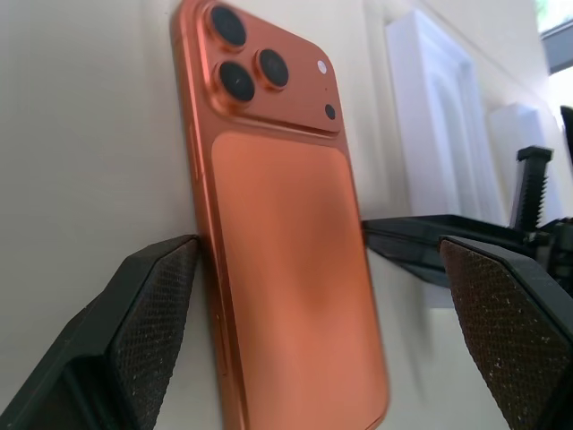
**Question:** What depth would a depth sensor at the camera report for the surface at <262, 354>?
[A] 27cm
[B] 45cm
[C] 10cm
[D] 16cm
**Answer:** C

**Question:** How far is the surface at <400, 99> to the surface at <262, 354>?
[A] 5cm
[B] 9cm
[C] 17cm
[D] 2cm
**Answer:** C

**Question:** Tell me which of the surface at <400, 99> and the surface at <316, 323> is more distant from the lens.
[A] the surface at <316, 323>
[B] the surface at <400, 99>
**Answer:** B

